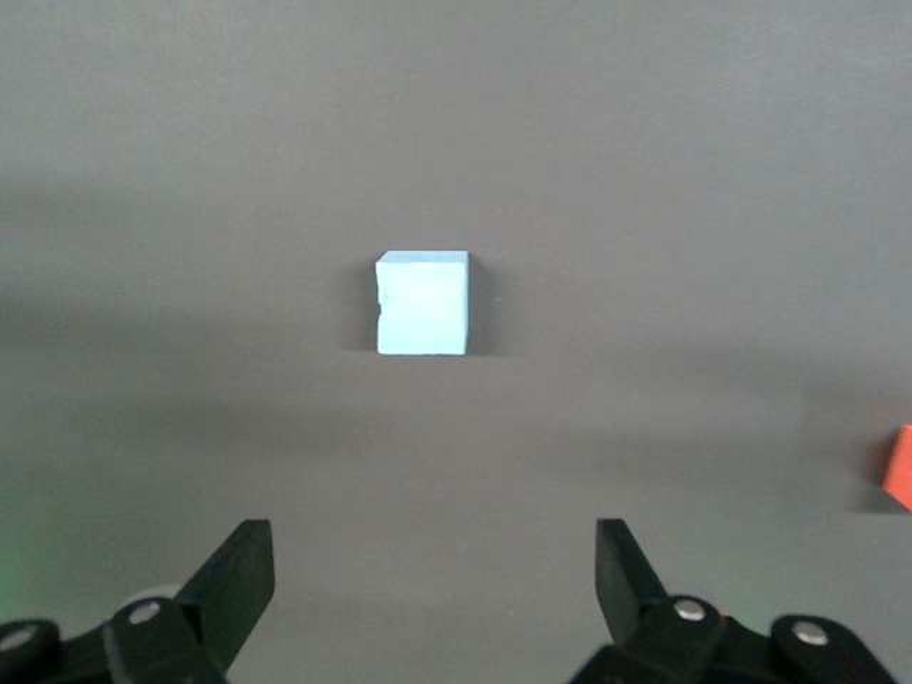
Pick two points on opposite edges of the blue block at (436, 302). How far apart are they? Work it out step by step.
True size ~ 5.7 cm
Endpoints: (379, 302), (468, 302)
Size in the image = 468 - 379 = 89 px
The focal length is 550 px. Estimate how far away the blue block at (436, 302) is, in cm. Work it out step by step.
Distance = focal length * true size / size in the image = 550 * 5.7 / 89 = 35.2 cm
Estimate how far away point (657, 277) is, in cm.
41.1
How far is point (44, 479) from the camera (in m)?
0.464
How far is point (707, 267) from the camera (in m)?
0.409
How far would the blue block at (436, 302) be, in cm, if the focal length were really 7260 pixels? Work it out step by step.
Distance = focal length * true size / size in the image = 7260 * 5.7 / 89 = 465.0 cm
